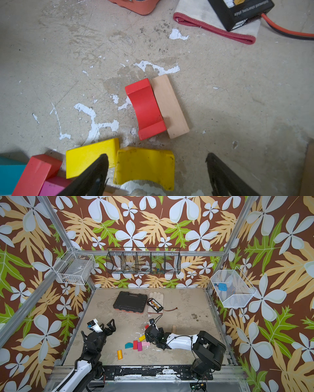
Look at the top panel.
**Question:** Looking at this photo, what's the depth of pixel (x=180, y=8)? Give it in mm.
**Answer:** 180 mm

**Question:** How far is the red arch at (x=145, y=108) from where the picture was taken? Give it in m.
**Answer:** 0.140 m

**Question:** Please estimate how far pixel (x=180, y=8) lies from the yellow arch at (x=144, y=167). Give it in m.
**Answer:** 0.222 m

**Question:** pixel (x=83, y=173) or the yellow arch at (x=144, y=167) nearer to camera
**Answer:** pixel (x=83, y=173)

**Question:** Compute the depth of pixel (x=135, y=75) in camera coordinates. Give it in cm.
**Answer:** 16.7 cm

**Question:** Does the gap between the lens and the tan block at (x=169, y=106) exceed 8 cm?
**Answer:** yes

